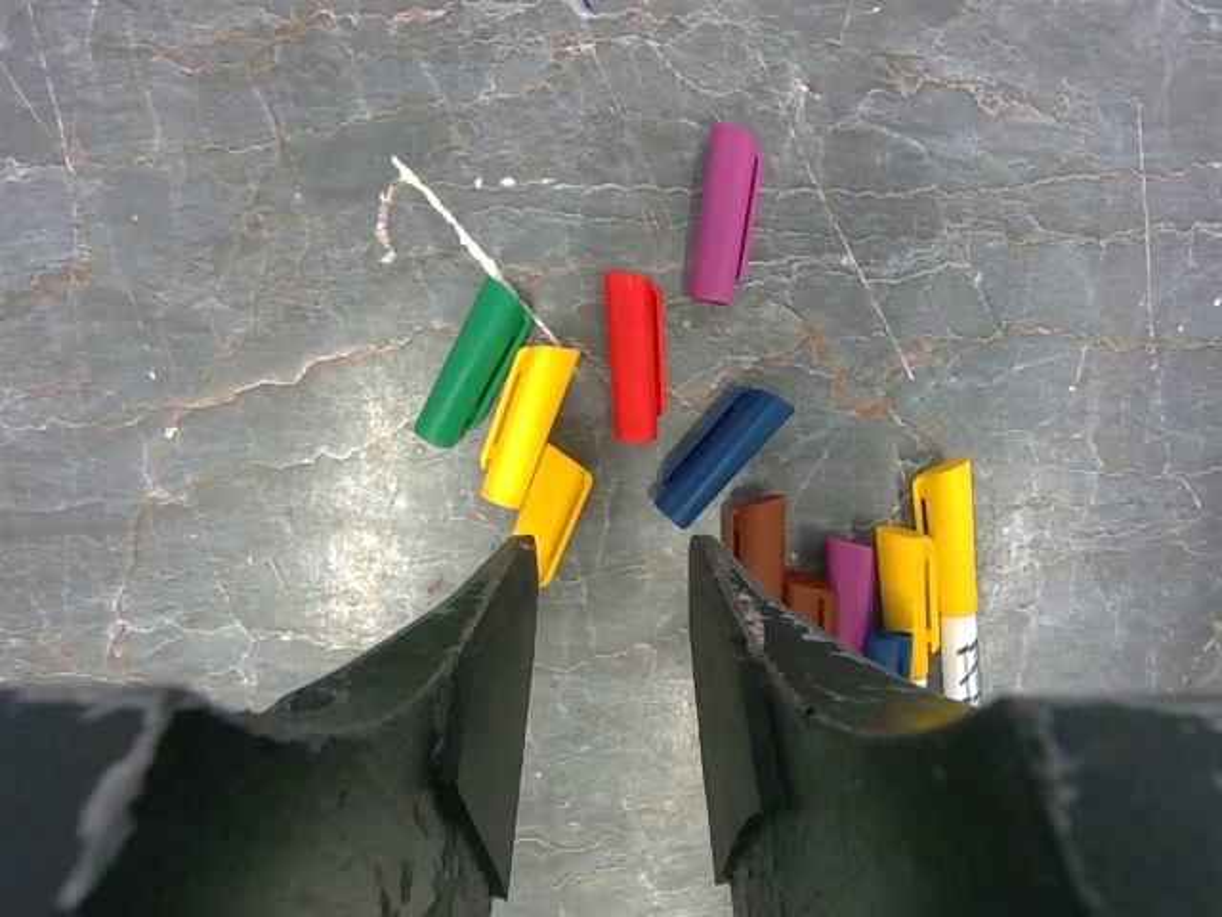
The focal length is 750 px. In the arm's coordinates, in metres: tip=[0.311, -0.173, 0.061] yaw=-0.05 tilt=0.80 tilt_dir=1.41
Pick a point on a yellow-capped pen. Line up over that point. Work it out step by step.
Yellow-capped pen: pixel (944, 511)
Going straight down, the gripper lands at: (593, 515)
Offset right in the picture ≈ 0.092 m
Offset up in the picture ≈ 0.001 m
Picture right, in the arm's axes = (cos(yaw), sin(yaw)) = (cos(-0.05), sin(-0.05)) = (0.999, -0.050)
Picture up, in the arm's axes = (-sin(yaw), cos(yaw)) = (0.050, 0.999)
Move = offset right × picture right + offset up × picture up = 0.092 × (0.999, -0.050) + 0.001 × (0.050, 0.999) = (0.092, -0.004) m
Goal = tip + move = (0.311, -0.173) + (0.092, -0.004) = (0.403, -0.177) m
Distance to move = √(0.092² + (-0.004)²) = 0.092 m
Already lined up (within 0.02 m)? 0.092 ≥ 0.02, so no
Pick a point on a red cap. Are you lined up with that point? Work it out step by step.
Red cap: pixel (634, 297)
Going straight down, the gripper lands at: (593, 515)
Offset right in the picture ≈ 0.009 m
Offset up in the picture ≈ 0.056 m
Picture right, in the arm's axes = (cos(yaw), sin(yaw)) = (cos(-0.05), sin(-0.05)) = (0.999, -0.050)
Picture up, in the arm's axes = (-sin(yaw), cos(yaw)) = (0.050, 0.999)
Move = offset right × picture right + offset up × picture up = 0.009 × (0.999, -0.050) + 0.056 × (0.050, 0.999) = (0.012, 0.055) m
Goal = tip + move = (0.311, -0.173) + (0.012, 0.055) = (0.323, -0.118) m
Distance to move = √(0.012² + 0.055²) = 0.056 m
Lined up (within 0.02 m)? 0.056 ≥ 0.02, so no
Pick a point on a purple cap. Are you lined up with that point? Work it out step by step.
Purple cap: pixel (736, 161)
Going straight down, the gripper lands at: (593, 515)
Offset right in the picture ≈ 0.034 m
Offset up in the picture ≈ 0.087 m
Picture right, in the arm's axes = (cos(yaw), sin(yaw)) = (cos(-0.05), sin(-0.05)) = (0.999, -0.050)
Picture up, in the arm's axes = (-sin(yaw), cos(yaw)) = (0.050, 0.999)
Move = offset right × picture right + offset up × picture up = 0.034 × (0.999, -0.050) + 0.087 × (0.050, 0.999) = (0.038, 0.085) m
Goal = tip + move = (0.311, -0.173) + (0.038, 0.085) = (0.349, -0.088) m
Distance to move = √(0.038² + 0.085²) = 0.093 m
Lined up (within 0.02 m)? 0.093 ≥ 0.02, so no
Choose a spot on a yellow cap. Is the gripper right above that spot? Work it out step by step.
Yellow cap: pixel (541, 373)
Going straight down, the gripper lands at: (593, 515)
Offset right in the picture ≈ -0.013 m
Offset up in the picture ≈ 0.037 m
Picture right, in the arm's axes = (cos(yaw), sin(yaw)) = (cos(-0.05), sin(-0.05)) = (0.999, -0.050)
Picture up, in the arm's axes = (-sin(yaw), cos(yaw)) = (0.050, 0.999)
Move = offset right × picture right + offset up × picture up = -0.013 × (0.999, -0.050) + 0.037 × (0.050, 0.999) = (-0.011, 0.038) m
Goal = tip + move = (0.311, -0.173) + (-0.011, 0.038) = (0.300, -0.135) m
Distance to move = √((-0.011)² + 0.038²) = 0.040 m
Lined up (within 0.02 m)? 0.040 ≥ 0.02, so no
